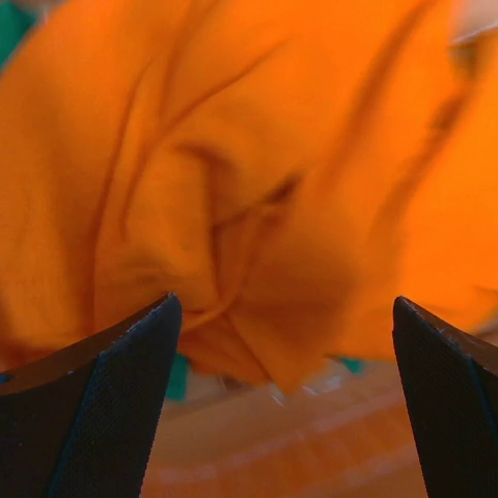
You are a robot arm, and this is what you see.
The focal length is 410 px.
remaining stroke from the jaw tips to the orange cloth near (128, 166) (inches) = 1.2
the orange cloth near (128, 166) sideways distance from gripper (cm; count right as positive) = -5.4
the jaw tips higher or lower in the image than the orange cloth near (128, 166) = lower
